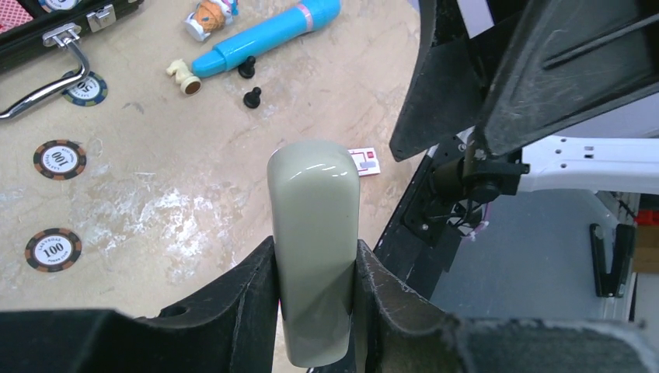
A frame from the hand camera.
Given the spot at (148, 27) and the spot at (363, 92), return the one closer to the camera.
the spot at (148, 27)
